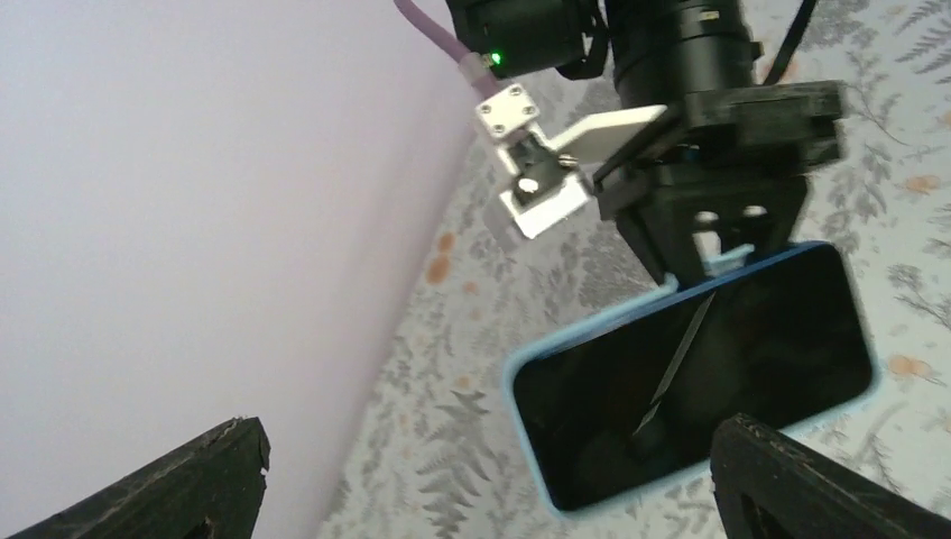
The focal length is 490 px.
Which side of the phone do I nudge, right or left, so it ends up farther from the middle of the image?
Left.
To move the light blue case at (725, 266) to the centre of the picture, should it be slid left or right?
Left.
